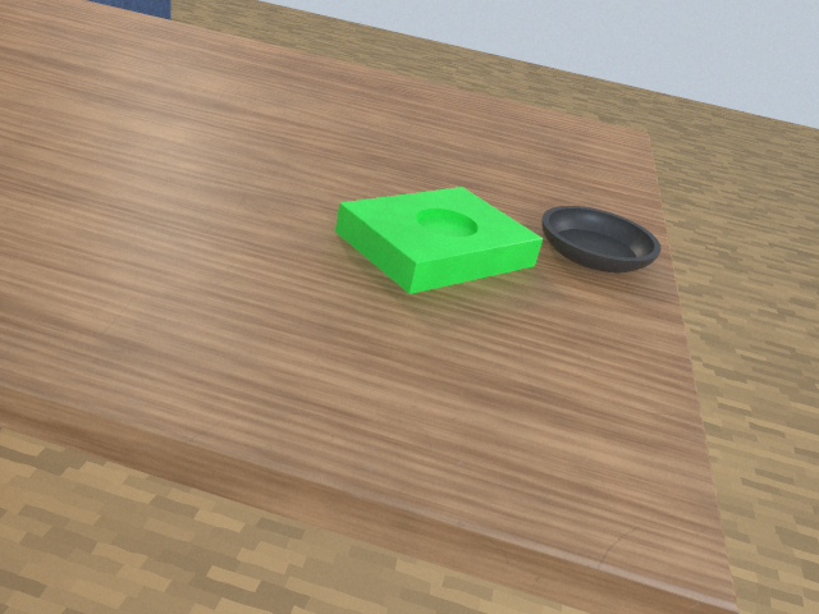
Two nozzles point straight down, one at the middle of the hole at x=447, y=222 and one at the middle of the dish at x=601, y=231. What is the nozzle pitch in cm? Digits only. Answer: 13
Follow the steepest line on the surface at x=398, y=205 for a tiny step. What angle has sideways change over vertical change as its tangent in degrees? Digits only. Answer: 90
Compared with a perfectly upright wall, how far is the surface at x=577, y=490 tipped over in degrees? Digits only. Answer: 90
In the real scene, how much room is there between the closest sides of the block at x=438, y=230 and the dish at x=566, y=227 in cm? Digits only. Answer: 2
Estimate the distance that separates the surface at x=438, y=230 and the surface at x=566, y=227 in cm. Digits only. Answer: 13
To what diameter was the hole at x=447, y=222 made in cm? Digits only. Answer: 4
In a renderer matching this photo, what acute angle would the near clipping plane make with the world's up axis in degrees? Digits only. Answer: 31
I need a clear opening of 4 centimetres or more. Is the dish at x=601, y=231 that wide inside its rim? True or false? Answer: true
